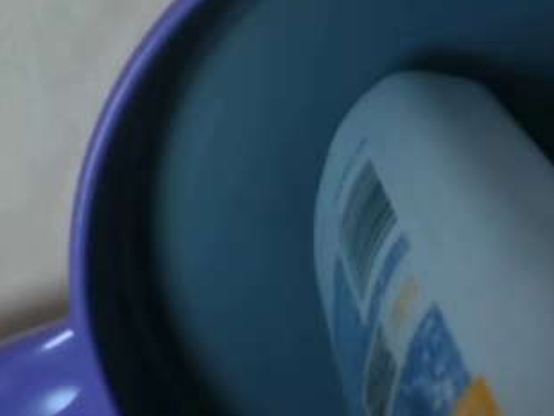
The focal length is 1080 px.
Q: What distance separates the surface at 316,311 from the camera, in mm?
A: about 255 mm
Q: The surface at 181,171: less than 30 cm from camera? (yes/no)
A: yes
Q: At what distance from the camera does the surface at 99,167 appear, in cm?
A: about 21.6 cm
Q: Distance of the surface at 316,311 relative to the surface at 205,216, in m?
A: about 0.034 m
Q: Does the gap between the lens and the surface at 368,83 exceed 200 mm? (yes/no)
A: yes
